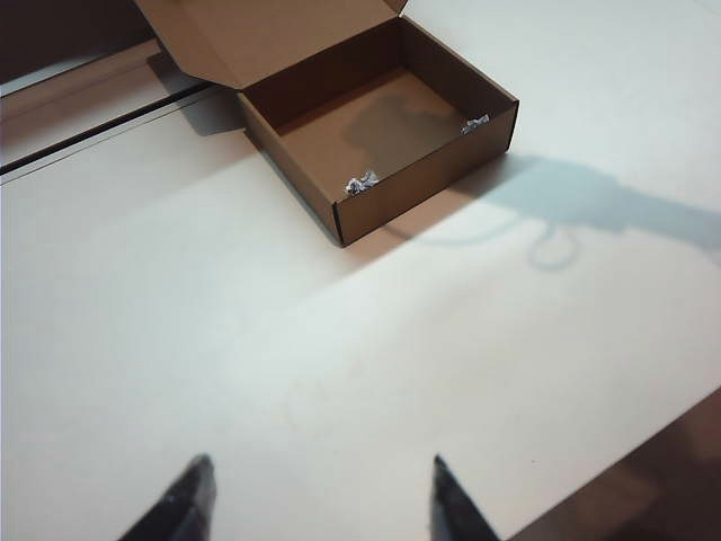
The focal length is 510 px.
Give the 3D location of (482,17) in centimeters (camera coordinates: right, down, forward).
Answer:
(14.1, -31.9, 64.5)

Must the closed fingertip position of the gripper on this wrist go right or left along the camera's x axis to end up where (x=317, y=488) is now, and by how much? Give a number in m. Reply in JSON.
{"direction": "left", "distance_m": 0.029}

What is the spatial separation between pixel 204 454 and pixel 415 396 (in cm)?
16.5

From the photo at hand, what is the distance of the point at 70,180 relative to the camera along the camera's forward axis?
0.55 meters

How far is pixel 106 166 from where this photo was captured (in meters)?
0.56

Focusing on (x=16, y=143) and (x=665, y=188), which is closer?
(x=665, y=188)

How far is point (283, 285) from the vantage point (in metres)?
0.46

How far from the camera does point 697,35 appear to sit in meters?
0.60

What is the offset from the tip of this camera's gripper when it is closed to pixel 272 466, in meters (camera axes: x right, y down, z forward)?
(-0.063, 0.106, 0.284)

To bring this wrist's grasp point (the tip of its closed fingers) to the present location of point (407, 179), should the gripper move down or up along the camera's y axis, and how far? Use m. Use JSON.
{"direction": "up", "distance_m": 0.120}

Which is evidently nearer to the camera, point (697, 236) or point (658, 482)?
point (658, 482)

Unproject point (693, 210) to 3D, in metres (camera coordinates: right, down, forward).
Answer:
(0.295, -0.056, 0.470)

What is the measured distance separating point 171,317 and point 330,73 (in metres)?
0.31

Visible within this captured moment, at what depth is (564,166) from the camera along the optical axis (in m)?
0.51

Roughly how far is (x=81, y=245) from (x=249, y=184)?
0.564ft

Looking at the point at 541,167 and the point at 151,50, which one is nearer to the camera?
the point at 541,167

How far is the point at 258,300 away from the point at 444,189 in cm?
20.9

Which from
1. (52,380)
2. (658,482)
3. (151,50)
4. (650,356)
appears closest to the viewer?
(658,482)

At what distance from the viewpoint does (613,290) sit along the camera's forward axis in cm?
43.4

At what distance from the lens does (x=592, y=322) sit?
1.377 ft

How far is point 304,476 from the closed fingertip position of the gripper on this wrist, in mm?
303

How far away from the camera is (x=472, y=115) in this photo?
1.773 ft

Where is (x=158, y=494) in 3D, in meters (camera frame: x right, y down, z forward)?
(-0.155, 0.162, 0.375)

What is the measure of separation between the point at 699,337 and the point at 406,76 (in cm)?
40.2

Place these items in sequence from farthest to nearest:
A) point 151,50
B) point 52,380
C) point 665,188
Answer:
point 151,50
point 665,188
point 52,380

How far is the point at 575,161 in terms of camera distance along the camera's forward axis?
511mm
